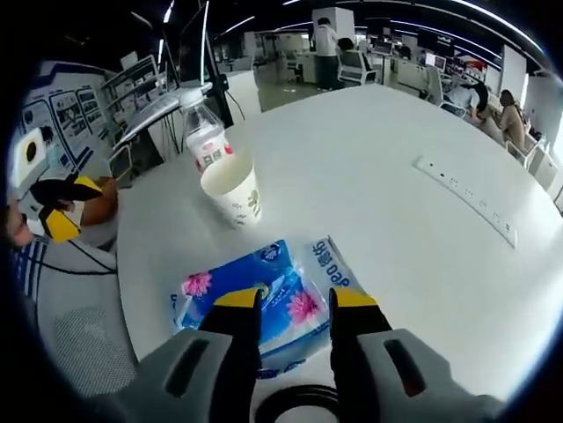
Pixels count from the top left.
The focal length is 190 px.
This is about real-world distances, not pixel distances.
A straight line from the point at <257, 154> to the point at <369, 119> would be 320 mm long.
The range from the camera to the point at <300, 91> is 3107 mm.
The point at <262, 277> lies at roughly 173 mm from the camera.
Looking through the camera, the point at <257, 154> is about 365 mm away.
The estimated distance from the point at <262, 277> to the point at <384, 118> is 512 mm.
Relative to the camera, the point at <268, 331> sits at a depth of 142 mm.
